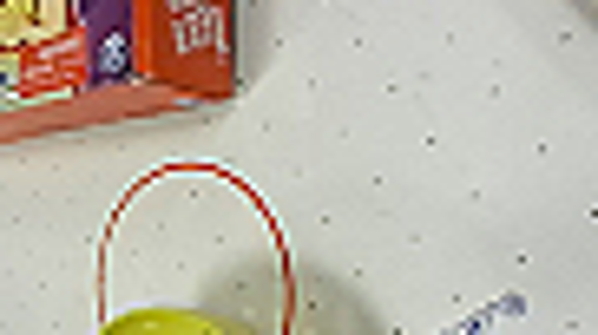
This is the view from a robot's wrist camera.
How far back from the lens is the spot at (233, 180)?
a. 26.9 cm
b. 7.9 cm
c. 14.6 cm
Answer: a
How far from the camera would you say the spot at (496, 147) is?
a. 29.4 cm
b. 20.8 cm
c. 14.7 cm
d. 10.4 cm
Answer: b
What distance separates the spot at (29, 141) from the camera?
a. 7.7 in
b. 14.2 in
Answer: b
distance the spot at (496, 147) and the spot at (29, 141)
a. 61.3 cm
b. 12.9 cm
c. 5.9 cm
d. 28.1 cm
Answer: d
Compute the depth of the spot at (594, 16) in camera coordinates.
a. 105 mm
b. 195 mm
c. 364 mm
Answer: b
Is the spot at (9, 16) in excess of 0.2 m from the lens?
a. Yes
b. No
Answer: a
